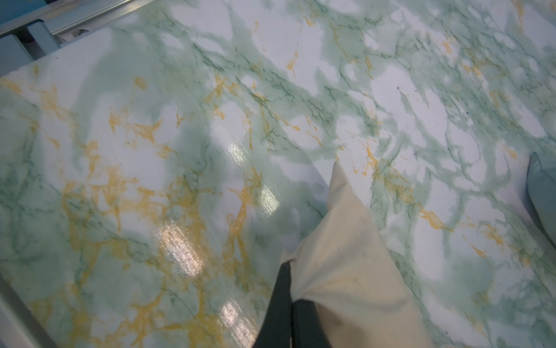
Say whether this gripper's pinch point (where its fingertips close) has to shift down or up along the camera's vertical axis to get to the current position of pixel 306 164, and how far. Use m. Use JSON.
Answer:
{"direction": "up", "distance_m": 0.050}

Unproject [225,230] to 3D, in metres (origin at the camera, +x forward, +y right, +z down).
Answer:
(0.136, -0.043, 0.043)

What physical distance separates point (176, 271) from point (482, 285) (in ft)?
0.84

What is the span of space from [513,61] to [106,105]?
392 mm

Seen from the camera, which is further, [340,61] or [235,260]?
[340,61]

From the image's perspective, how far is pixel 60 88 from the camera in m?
0.12

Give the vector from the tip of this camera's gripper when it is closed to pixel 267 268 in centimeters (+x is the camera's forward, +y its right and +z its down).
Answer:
(4.4, -1.4, 2.0)

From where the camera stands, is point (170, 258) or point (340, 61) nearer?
point (170, 258)

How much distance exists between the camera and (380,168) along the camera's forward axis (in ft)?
0.55

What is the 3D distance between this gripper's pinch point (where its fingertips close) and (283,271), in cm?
0.8

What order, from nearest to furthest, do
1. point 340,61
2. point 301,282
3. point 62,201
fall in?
1. point 301,282
2. point 62,201
3. point 340,61

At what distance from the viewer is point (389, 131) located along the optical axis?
0.565ft

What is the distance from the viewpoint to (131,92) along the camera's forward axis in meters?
0.13

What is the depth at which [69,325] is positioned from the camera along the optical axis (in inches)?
4.46

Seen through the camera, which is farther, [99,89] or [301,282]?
[99,89]

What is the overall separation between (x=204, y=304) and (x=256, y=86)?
148mm

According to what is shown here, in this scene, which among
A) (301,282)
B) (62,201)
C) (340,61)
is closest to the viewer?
(301,282)

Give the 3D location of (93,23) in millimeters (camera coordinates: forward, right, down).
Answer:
(150, -150, -101)

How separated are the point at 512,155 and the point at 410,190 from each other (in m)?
0.13

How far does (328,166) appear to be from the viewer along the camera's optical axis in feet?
0.52

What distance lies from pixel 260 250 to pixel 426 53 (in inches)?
8.97

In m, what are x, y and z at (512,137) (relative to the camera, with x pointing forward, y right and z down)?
(0.204, 0.236, -0.025)

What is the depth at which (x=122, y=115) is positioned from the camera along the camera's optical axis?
13.0 cm

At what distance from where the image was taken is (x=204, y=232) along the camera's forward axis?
133mm

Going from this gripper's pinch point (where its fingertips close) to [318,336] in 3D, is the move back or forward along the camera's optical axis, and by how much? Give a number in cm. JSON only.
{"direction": "back", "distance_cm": 3.6}

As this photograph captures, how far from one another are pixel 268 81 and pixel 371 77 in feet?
0.30

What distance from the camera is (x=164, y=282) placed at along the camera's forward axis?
0.12 meters
